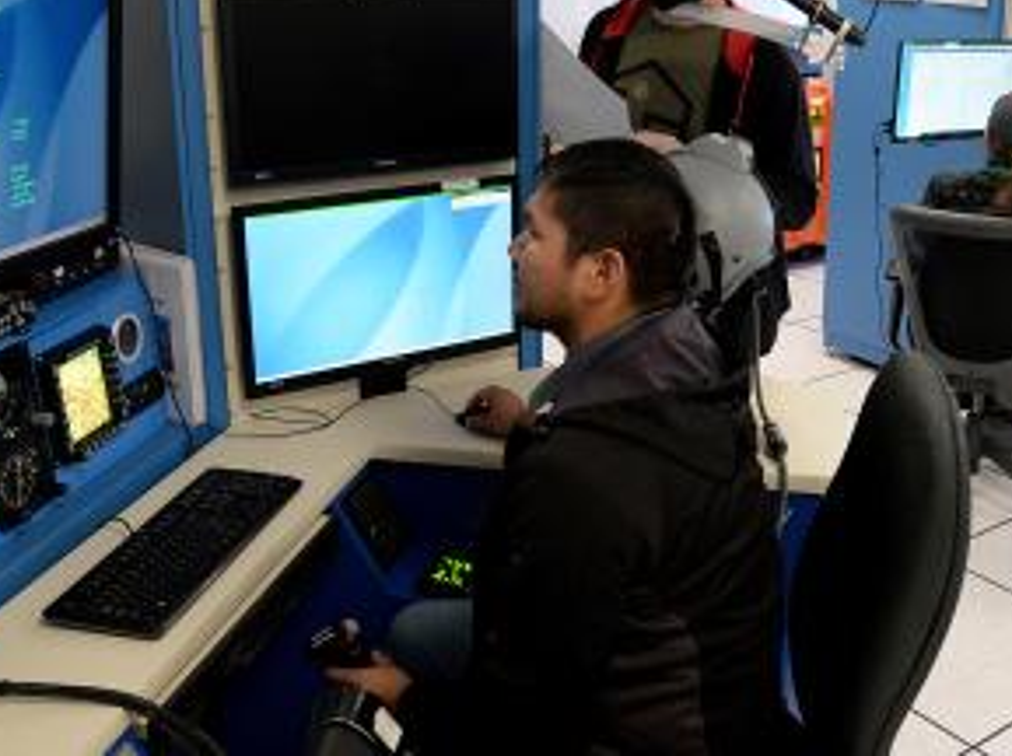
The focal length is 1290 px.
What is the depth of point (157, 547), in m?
1.58
